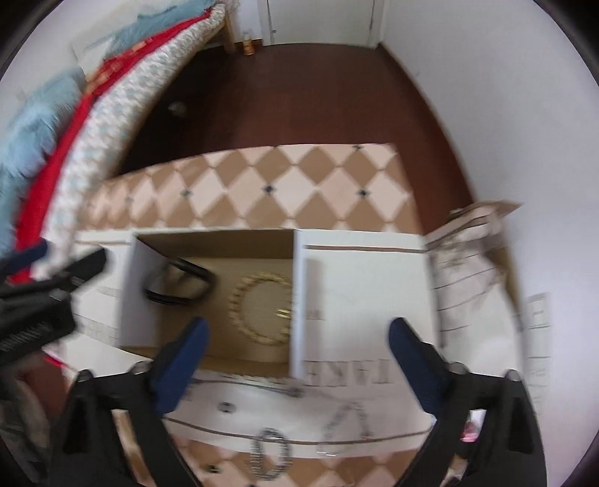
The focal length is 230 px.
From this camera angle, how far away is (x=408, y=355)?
0.085 metres

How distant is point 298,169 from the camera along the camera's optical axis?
297 mm

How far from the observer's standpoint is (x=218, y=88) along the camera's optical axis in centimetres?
109.6

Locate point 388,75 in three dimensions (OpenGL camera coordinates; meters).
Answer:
(0.596, 1.180, -1.098)

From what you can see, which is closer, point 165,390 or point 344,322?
point 165,390

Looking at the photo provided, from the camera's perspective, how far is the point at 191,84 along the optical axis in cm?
115.6

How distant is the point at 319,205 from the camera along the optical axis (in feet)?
0.915

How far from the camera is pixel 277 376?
0.157 metres

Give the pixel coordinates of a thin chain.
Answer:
(258,386)

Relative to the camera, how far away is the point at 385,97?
3.297 feet

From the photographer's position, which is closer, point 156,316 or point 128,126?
point 156,316

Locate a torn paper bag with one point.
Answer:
(471,239)

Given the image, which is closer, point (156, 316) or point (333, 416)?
point (333, 416)

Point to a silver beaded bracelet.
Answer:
(271,453)

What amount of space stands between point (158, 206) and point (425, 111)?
132.6 centimetres

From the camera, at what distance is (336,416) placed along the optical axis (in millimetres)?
201

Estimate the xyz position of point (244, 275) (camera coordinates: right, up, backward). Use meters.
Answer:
(-0.060, -0.023, -0.253)

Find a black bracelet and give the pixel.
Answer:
(179, 281)

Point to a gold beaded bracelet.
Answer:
[260, 309]

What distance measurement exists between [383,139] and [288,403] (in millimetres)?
1035

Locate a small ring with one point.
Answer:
[224, 407]

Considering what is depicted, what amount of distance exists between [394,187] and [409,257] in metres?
0.101

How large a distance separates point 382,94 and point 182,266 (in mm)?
1362
